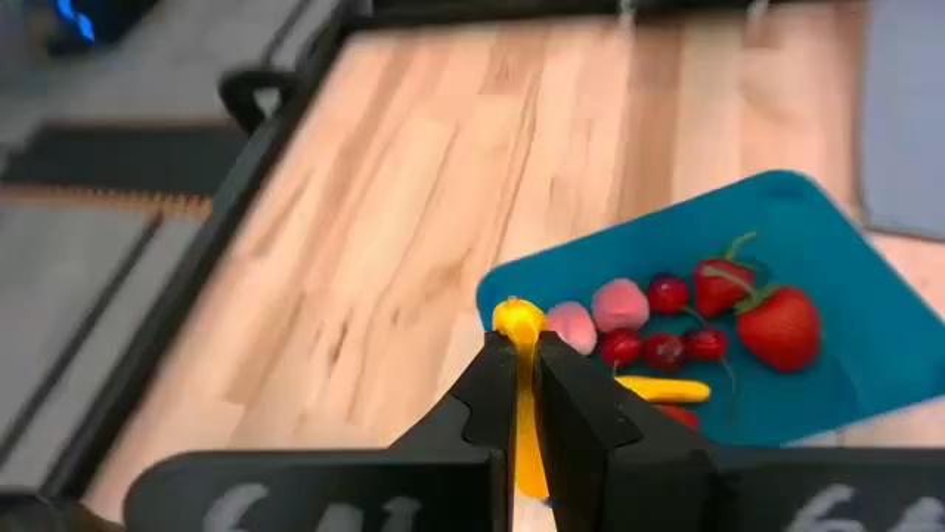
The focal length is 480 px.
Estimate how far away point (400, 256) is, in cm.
36.6
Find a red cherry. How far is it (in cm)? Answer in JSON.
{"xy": [668, 290], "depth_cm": 27.8}
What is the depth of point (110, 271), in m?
1.607
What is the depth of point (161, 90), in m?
2.193
